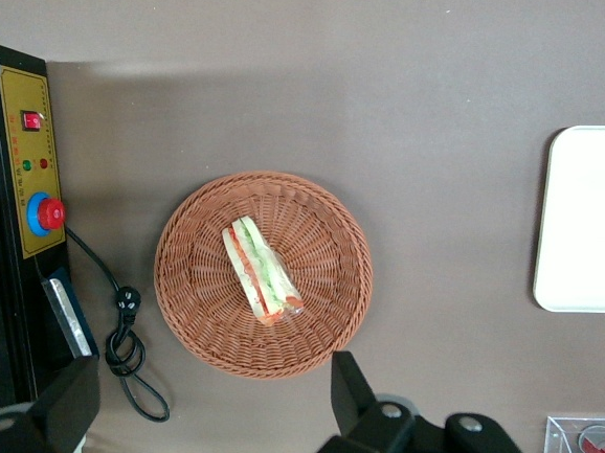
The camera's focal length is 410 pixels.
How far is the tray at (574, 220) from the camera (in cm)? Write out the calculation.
Actual size ≈ 26.6 cm
Edges: (568, 128), (568, 312)
Size in pixels = 312 - 128 = 184 px
Depth = focal length * actual size / size in pixels = 410 * 26.6 / 184 = 59.3 cm
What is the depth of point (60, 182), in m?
0.587
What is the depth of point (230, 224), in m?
0.575
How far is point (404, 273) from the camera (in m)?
0.590
